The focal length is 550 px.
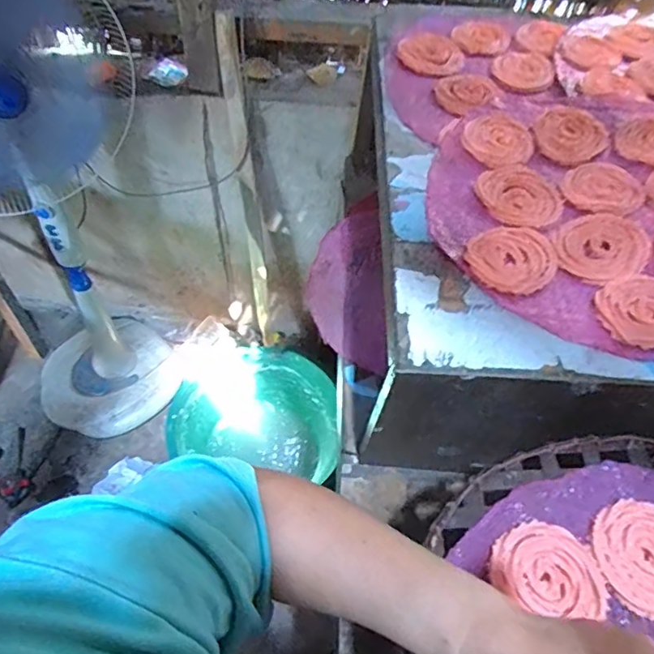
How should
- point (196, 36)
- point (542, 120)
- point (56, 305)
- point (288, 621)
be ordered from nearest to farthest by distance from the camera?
point (542, 120) < point (196, 36) < point (288, 621) < point (56, 305)

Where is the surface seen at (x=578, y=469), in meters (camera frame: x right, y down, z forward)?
(0.211, 0.122, 0.484)

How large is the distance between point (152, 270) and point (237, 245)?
293 mm

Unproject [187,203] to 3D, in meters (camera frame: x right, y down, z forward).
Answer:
(-0.326, -0.283, 1.253)

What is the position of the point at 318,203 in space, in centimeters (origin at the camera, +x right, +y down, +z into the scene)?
(-2.5, -28.0, 127.7)

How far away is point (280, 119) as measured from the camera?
111.2cm

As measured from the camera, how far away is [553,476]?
1.561 feet

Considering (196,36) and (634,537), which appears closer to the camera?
(634,537)

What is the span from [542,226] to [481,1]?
0.666 m

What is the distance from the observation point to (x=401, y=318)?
0.519 metres

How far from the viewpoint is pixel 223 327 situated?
5.514ft

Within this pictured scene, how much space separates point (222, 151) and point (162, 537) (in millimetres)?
1022

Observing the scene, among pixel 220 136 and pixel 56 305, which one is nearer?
pixel 220 136

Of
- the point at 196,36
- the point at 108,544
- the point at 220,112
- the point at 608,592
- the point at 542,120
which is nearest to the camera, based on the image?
the point at 108,544

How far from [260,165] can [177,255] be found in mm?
414

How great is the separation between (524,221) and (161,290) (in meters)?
1.200

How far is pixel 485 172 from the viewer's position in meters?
0.640

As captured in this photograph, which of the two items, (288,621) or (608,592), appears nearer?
(608,592)

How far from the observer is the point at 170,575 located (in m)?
0.241

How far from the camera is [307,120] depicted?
3.735ft

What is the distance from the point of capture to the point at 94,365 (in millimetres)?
1507

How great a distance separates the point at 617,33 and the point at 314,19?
515 mm

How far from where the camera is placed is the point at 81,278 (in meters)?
1.249
